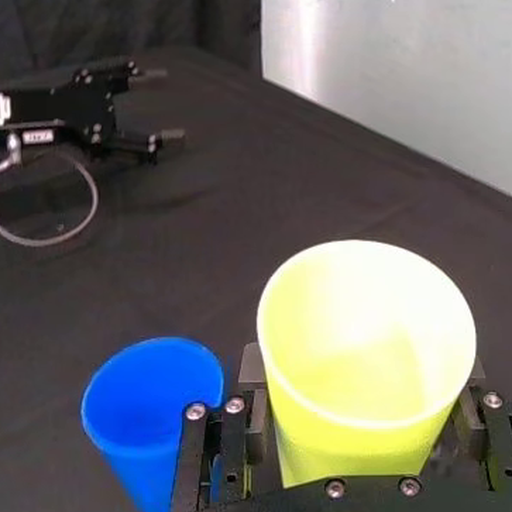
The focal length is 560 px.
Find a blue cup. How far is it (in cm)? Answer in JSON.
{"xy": [137, 398], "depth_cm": 28.4}
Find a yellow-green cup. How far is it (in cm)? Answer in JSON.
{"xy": [327, 356], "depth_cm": 19.1}
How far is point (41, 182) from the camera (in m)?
0.556
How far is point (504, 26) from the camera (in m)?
0.775
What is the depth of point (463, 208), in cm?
52.8
